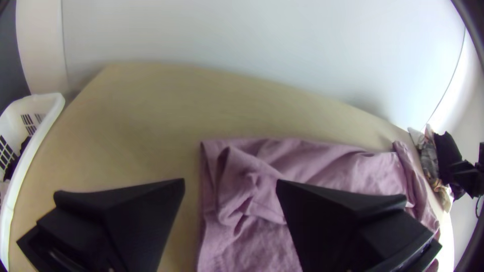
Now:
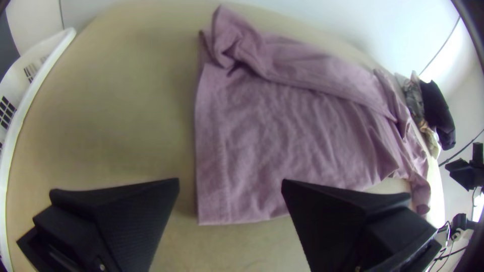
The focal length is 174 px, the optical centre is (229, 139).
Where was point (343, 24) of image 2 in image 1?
[358, 86]
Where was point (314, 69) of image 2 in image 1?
[338, 186]
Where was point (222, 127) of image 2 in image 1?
out of view
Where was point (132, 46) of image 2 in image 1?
[120, 158]
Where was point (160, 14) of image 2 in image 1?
[156, 98]
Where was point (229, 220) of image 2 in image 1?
out of view
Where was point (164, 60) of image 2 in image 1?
hidden
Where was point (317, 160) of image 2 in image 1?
out of view
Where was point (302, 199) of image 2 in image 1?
on the gripper
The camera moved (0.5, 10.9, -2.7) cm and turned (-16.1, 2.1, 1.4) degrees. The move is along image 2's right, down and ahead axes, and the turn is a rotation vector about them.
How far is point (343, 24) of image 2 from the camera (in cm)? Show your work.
Same point in image 1: (358, 86)
Lens distortion: too large to triangulate
Estimated depth ≈ 44.1 cm
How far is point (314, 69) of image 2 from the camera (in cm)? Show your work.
Same point in image 1: (338, 186)
Lens distortion: too large to triangulate
Estimated depth ≈ 22.5 cm
